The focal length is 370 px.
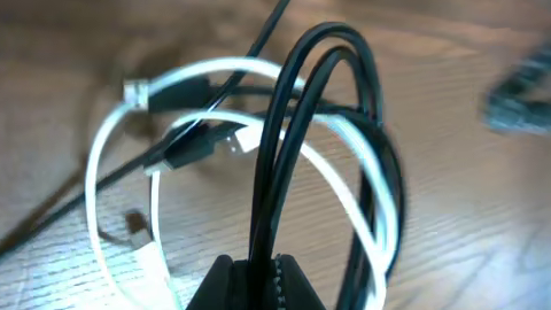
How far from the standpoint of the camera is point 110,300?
0.175m

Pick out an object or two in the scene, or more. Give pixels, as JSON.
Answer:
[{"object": "white cable", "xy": [98, 144]}]

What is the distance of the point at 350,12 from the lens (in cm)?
23.7

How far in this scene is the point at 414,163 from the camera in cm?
28.5

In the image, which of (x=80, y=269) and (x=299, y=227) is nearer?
(x=80, y=269)

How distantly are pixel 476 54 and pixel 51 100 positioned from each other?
12.36 inches

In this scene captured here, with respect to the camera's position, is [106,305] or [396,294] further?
[396,294]

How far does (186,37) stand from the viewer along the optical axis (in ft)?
0.597

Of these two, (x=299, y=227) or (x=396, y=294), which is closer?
(x=299, y=227)

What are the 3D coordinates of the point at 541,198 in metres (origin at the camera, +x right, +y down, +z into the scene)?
(0.276, 0.045, 0.400)

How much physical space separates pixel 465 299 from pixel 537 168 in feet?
0.518

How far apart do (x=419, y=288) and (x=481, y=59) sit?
0.197 metres

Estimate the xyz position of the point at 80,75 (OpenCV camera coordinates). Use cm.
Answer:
(-8.6, -3.5, 15.8)

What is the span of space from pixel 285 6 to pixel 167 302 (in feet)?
0.567

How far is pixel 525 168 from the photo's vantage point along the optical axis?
0.375 metres

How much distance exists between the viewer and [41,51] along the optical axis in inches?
5.88

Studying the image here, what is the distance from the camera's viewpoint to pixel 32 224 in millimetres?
154

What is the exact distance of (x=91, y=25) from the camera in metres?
0.158
